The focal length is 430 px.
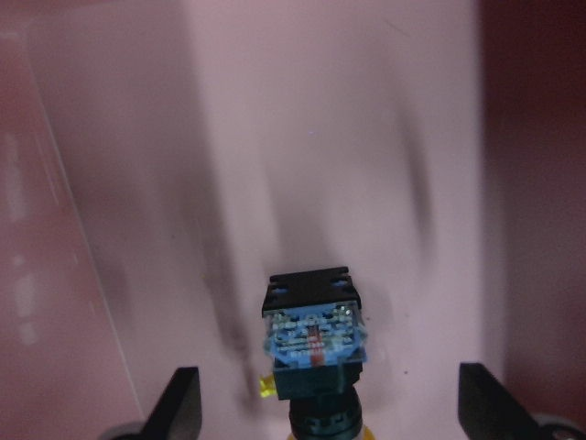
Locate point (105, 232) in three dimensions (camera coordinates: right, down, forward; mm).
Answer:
(-73, 4, 164)

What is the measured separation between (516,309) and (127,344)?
0.16 m

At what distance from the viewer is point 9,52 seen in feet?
0.47

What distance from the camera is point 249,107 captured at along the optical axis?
148 mm

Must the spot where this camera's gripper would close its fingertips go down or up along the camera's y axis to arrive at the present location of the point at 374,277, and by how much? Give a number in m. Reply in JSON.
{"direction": "up", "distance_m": 0.036}

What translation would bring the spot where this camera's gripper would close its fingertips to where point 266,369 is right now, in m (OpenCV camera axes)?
(-0.024, 0.006, 0.024)

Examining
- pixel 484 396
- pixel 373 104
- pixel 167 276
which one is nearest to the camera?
pixel 484 396

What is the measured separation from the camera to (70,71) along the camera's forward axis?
0.14 metres

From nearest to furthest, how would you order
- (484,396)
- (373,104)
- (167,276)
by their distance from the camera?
(484,396) < (373,104) < (167,276)

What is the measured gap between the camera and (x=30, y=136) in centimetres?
14.7

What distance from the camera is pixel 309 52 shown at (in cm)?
14.2

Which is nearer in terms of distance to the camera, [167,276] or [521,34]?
[521,34]

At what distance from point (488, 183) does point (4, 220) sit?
0.539ft

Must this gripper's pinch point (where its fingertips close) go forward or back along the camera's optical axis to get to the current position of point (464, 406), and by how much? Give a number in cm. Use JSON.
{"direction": "back", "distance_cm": 2.0}

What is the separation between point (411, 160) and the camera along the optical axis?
0.15 metres

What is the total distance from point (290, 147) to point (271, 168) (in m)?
0.01

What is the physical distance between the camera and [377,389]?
0.612ft

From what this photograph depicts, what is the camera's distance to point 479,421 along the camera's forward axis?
129 mm

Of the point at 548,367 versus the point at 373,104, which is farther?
the point at 548,367

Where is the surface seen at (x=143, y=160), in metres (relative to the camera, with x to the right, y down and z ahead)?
(-0.055, -0.022, 0.155)

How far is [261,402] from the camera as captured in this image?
0.19 metres

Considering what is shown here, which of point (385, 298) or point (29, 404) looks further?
point (385, 298)

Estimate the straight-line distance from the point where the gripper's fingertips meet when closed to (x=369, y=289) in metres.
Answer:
0.04

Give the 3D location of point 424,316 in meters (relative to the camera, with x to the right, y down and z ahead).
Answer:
(0.053, 0.039, 0.174)

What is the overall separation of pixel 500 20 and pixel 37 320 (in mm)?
182

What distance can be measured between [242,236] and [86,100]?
2.87 inches

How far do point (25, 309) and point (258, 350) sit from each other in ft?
0.29
